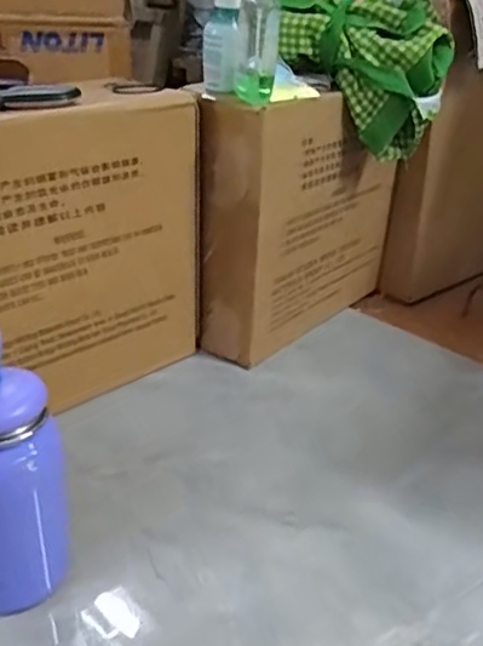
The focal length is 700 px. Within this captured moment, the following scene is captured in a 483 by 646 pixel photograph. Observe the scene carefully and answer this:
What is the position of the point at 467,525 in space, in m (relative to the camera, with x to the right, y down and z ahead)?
(0.180, 0.160, 0.555)

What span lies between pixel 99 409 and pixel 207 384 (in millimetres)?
109

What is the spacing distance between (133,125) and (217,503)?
12.82 inches

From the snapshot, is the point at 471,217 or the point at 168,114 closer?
the point at 168,114

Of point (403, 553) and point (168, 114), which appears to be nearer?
point (403, 553)

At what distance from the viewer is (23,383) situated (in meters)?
0.43

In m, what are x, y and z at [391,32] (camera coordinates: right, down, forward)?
(0.154, -0.299, 0.694)

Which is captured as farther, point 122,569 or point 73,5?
point 73,5

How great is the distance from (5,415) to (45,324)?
217 millimetres

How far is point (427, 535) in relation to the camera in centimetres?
54.6

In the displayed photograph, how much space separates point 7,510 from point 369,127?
520mm

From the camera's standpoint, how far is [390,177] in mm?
855

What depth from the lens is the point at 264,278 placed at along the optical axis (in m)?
0.71

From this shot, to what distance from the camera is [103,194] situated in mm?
605

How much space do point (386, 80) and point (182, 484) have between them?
440 mm

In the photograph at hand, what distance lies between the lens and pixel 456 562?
52.2 cm

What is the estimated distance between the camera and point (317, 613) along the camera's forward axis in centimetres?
47.9

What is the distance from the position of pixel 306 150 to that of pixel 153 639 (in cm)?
45.5

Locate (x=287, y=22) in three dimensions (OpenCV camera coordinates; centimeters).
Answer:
(4.7, -31.0, 70.1)

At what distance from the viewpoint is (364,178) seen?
81.3 cm

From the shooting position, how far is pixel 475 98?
0.83 metres

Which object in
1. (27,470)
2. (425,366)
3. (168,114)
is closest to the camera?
(27,470)

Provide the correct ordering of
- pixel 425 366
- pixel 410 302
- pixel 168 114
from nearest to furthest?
pixel 168 114, pixel 425 366, pixel 410 302
